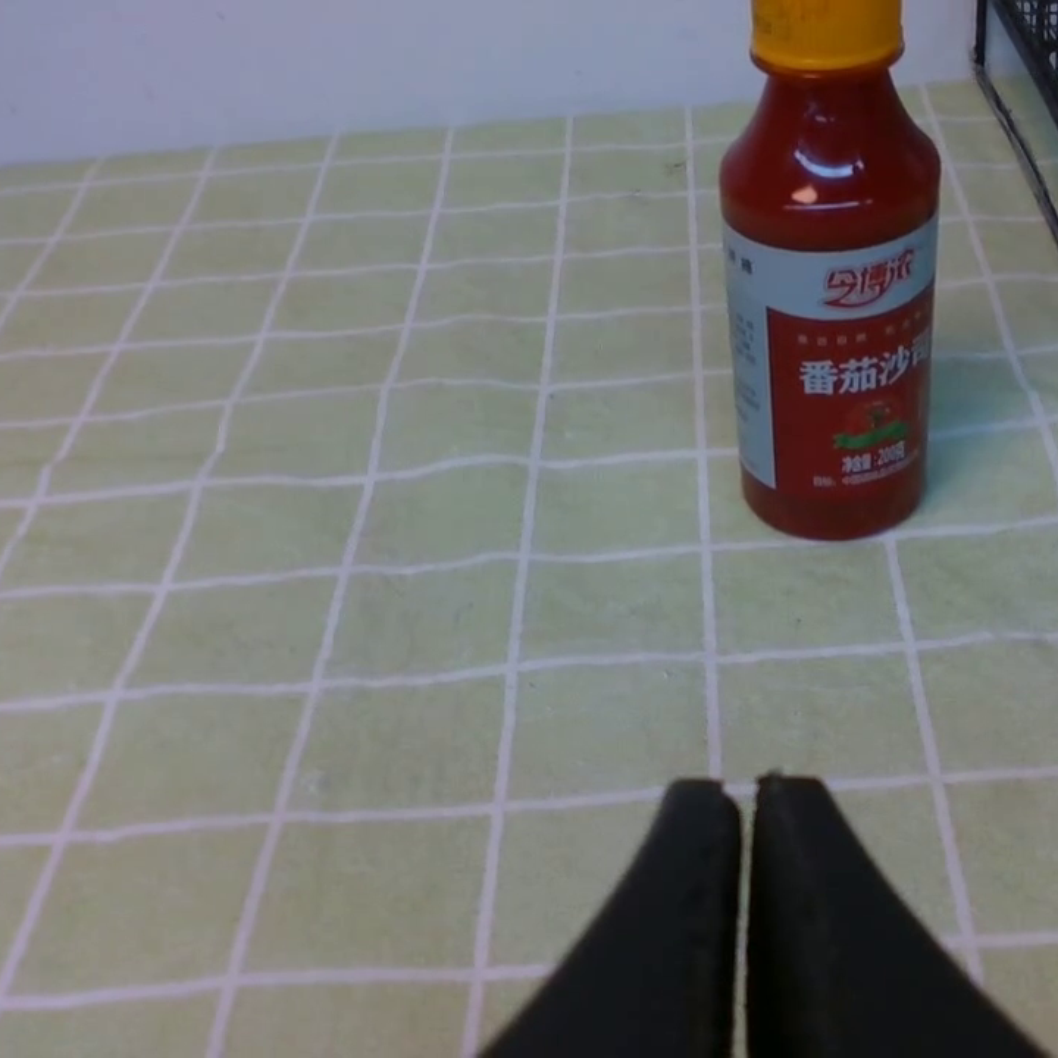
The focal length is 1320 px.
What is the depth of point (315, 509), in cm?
37.3
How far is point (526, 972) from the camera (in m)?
0.26
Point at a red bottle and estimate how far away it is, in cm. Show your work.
Pixel: (830, 163)
Edges: (726, 269), (935, 269)
Size in the image = 935 − 726 = 209 px
Physical size ≈ 4.9 cm
Depth = focal length × physical size / size in the image = 1320 × 4.9 / 209 = 30.9 cm
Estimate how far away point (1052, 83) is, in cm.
43.9
